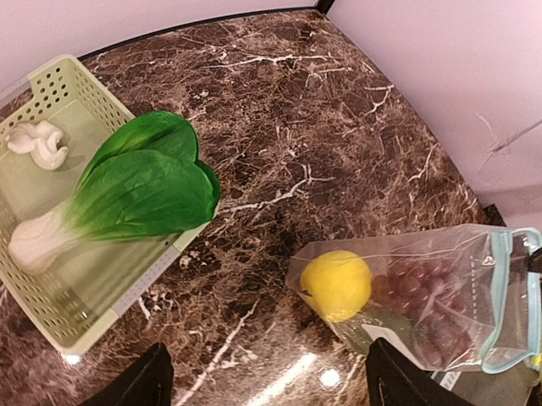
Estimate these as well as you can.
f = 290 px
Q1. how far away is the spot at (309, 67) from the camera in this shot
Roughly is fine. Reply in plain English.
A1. About 53cm from the camera.

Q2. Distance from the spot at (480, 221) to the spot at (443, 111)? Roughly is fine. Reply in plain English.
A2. Straight line: 28cm.

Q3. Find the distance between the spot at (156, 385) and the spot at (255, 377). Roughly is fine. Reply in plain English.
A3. Straight line: 27cm.

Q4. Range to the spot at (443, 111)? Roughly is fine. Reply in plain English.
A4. Around 60cm.

